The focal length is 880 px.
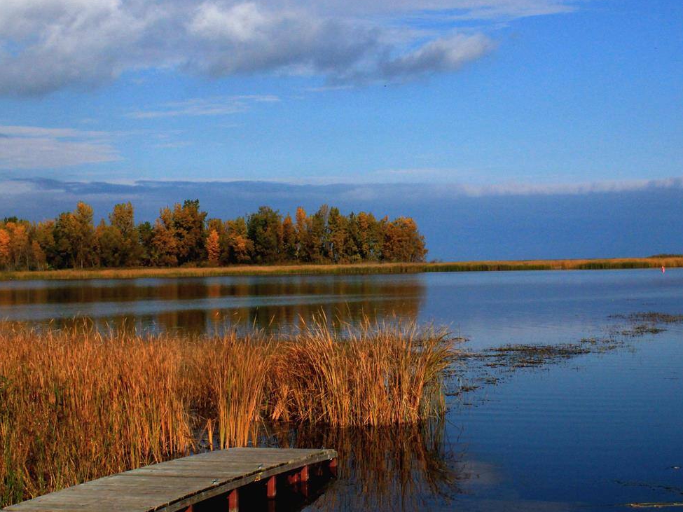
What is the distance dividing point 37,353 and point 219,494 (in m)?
4.30

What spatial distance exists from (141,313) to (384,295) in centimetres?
1512

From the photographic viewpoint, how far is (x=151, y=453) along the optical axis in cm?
1044

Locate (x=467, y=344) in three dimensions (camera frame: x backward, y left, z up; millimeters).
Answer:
(-23851, -3358, -2384)

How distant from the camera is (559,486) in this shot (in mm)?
10149

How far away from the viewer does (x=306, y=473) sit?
9.95 m

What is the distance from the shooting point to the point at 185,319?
32091 millimetres

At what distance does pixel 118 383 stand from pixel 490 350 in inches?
547

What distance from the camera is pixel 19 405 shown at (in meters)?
9.64

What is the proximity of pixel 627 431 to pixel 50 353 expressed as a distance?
8232mm

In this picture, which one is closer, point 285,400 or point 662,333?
point 285,400

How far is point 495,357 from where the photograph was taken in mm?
21223

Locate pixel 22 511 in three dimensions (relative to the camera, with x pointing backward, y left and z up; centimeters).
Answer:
(-695, 256, -205)

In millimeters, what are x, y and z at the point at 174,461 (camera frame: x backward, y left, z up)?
(-9150, 1751, -2148)

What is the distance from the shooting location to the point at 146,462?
33.5 ft

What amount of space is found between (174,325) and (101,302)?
55.2 feet

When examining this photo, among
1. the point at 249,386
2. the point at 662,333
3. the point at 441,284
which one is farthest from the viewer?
the point at 441,284

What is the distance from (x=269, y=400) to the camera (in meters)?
13.9

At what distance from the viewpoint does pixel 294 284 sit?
6519cm

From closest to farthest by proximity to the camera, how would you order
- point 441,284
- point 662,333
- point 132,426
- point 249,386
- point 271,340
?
point 132,426, point 249,386, point 271,340, point 662,333, point 441,284

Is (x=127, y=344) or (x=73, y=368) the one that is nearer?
(x=73, y=368)

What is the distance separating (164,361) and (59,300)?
37397 mm

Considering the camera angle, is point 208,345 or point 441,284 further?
point 441,284
